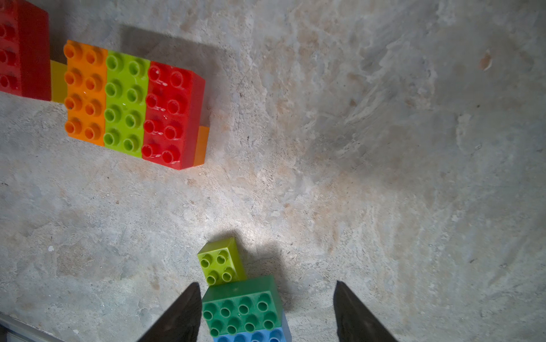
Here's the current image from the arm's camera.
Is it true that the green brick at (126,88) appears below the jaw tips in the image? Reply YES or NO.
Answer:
NO
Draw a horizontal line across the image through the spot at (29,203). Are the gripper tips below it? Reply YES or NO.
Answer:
YES
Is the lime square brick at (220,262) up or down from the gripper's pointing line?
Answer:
down
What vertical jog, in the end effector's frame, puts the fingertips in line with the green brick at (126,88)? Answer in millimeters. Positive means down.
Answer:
-82
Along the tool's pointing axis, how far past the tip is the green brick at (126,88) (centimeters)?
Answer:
8.7
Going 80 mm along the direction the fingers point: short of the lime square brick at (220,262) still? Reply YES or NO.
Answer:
NO
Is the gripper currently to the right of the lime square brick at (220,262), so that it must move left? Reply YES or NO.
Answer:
YES
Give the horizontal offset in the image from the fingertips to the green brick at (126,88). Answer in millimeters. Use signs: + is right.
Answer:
-100
